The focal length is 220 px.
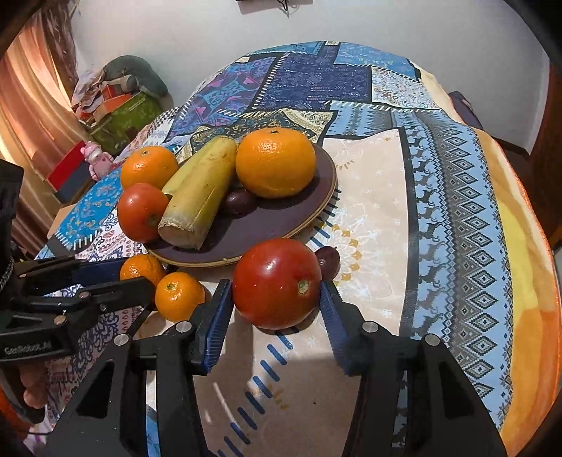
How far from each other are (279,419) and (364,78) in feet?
1.574

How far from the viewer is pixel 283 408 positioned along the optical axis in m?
0.085

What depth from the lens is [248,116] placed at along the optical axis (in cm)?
34.1

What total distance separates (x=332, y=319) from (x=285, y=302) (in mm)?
23

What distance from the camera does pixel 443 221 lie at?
12.0 centimetres

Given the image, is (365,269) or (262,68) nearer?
(365,269)

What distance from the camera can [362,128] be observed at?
22.4 cm

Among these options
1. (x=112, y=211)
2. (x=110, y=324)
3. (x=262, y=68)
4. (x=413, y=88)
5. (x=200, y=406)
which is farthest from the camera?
(x=262, y=68)

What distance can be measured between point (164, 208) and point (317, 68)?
1.408ft

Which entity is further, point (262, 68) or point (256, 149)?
point (262, 68)

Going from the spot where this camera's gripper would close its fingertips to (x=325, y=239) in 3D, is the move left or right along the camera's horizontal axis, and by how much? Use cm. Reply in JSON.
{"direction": "right", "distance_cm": 3.5}

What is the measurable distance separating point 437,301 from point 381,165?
0.404 feet

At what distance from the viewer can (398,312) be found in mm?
105

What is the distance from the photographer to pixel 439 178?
135 millimetres

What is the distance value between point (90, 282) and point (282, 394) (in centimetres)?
15.9

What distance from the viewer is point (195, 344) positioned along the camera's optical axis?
7.0 centimetres

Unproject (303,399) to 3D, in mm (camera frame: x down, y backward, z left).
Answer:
(86, -87, -15)

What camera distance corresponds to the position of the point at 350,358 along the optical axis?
2.50 inches

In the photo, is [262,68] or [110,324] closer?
[110,324]

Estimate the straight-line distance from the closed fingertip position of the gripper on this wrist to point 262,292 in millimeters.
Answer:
33

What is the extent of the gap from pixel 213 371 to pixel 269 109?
1.231 feet

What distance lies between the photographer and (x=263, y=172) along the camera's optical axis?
0.157 meters

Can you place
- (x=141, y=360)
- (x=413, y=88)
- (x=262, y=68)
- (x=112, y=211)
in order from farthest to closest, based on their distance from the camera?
(x=262, y=68)
(x=413, y=88)
(x=112, y=211)
(x=141, y=360)

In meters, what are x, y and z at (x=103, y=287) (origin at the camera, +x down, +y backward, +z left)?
(0.032, -0.095, 0.100)

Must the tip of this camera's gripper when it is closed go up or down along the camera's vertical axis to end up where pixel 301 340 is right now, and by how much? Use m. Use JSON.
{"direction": "down", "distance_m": 0.024}

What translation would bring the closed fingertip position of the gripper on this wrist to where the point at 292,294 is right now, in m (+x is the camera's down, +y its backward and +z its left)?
(-0.008, 0.030, -0.007)

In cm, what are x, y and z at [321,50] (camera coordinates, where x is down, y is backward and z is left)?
(-47.7, -40.8, -12.2)
